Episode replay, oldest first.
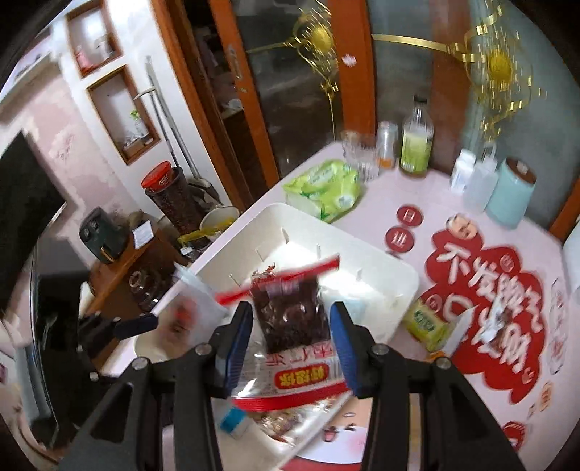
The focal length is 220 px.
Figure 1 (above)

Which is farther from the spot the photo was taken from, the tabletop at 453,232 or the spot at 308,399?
Of the tabletop at 453,232 and the spot at 308,399, the one with the larger depth is the tabletop at 453,232.
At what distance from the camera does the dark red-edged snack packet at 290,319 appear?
The distance from the camera to the dark red-edged snack packet at 290,319 is 0.113 m.
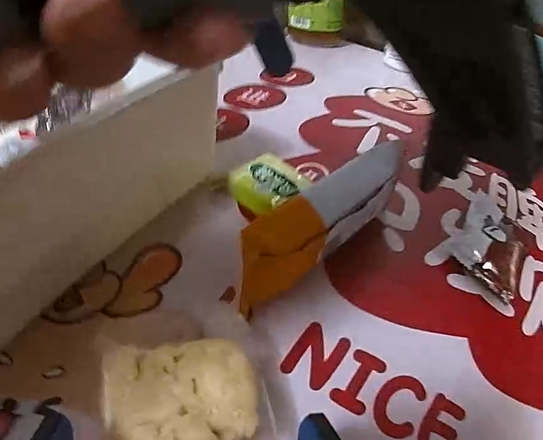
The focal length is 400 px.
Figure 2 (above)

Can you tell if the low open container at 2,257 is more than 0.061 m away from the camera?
Yes
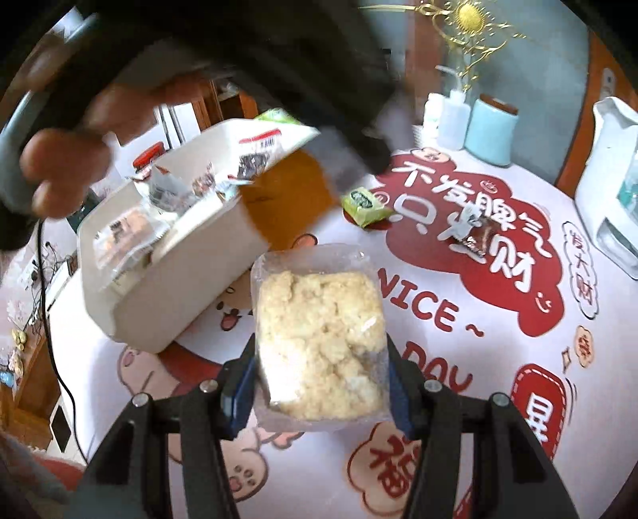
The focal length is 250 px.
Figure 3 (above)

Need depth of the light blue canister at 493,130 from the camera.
Looking through the camera, the light blue canister at 493,130 is about 0.316 m away.
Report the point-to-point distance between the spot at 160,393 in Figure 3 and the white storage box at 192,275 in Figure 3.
In the real scene, the spot at 160,393 in Figure 3 and the white storage box at 192,275 in Figure 3 are separated by 0.121 m, point to point.
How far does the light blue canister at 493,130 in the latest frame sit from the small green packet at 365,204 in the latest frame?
Taking depth into account, the small green packet at 365,204 in the latest frame and the light blue canister at 493,130 in the latest frame are 0.339 m apart.
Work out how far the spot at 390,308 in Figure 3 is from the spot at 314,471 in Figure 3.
The spot at 390,308 in Figure 3 and the spot at 314,471 in Figure 3 sit about 0.156 m from each other.
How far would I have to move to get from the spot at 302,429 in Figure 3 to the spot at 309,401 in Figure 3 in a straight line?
The actual distance between the spot at 302,429 in Figure 3 and the spot at 309,401 in Figure 3 is close to 0.027 m.
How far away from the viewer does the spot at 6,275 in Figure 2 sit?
The distance between the lens and the spot at 6,275 in Figure 2 is 0.141 m.
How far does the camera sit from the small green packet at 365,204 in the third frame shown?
The small green packet at 365,204 in the third frame shown is at a depth of 0.279 m.
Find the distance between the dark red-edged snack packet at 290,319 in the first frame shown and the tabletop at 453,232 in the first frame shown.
The dark red-edged snack packet at 290,319 in the first frame shown and the tabletop at 453,232 in the first frame shown sit about 0.399 m from each other.
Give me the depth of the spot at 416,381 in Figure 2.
From where the picture was taken, the spot at 416,381 in Figure 2 is about 0.166 m away.
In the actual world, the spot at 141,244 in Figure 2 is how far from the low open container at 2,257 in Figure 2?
The vector from the spot at 141,244 in Figure 2 to the low open container at 2,257 in Figure 2 has a length of 0.087 m.
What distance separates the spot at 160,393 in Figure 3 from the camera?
The spot at 160,393 in Figure 3 lies at roughly 0.177 m from the camera.
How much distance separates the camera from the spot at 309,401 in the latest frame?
The spot at 309,401 in the latest frame appears at a camera distance of 0.087 m.
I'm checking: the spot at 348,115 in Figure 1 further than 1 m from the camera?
No
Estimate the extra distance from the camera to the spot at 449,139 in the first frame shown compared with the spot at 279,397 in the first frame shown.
Taking the spot at 279,397 in the first frame shown as the reference, the spot at 449,139 in the first frame shown is farther away by 0.296 m.
